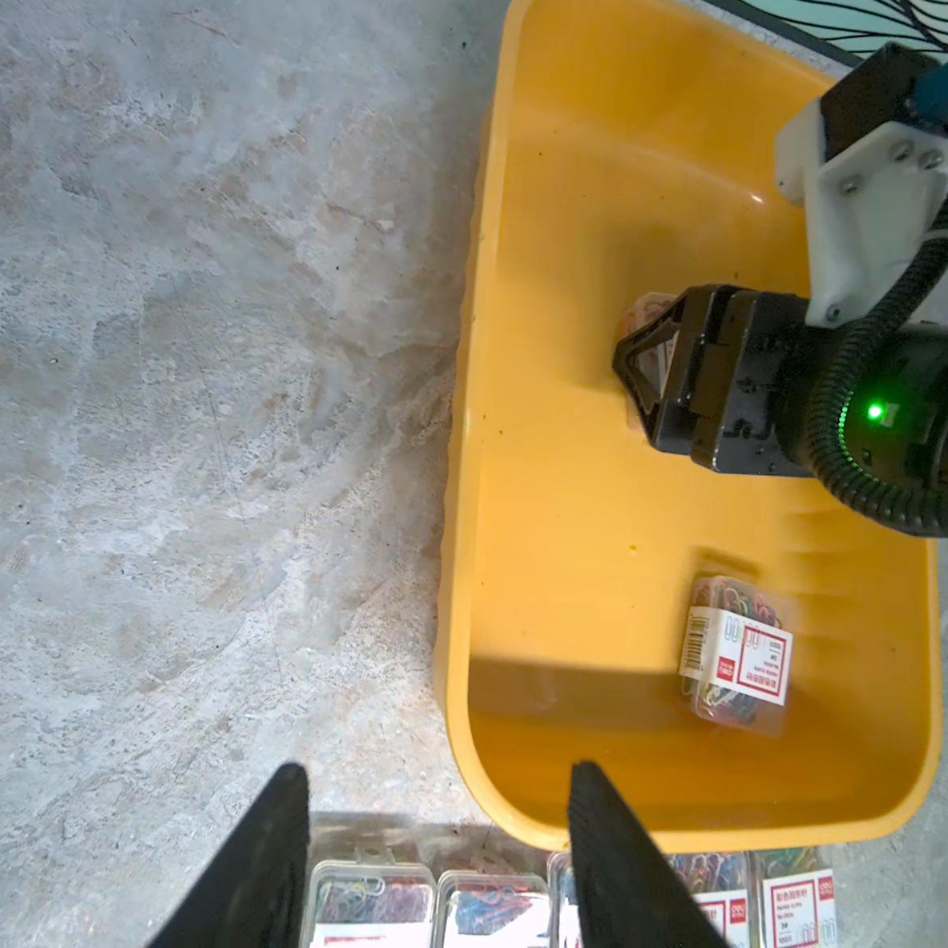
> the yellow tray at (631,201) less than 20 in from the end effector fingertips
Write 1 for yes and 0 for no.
1
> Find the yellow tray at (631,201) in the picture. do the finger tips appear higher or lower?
lower
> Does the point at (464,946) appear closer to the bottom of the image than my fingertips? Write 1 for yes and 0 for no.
1
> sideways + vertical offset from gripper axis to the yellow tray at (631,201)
right: 4.6 in and up: 3.2 in
